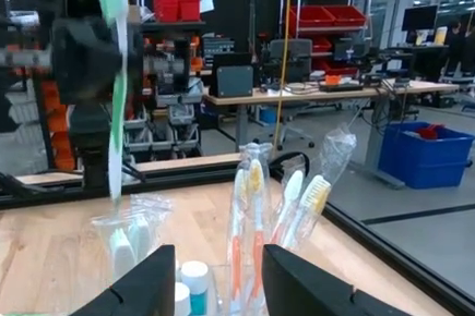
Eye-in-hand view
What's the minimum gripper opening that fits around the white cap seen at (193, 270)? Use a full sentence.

Measured across, the white cap seen at (193, 270) comes to 2.2 cm.

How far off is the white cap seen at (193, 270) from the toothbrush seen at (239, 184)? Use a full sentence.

As the crow flies, the toothbrush seen at (239, 184) to the white cap seen at (193, 270) is 9.6 cm.

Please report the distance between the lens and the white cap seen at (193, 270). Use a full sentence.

The z-distance from the camera to the white cap seen at (193, 270) is 30.4 cm.

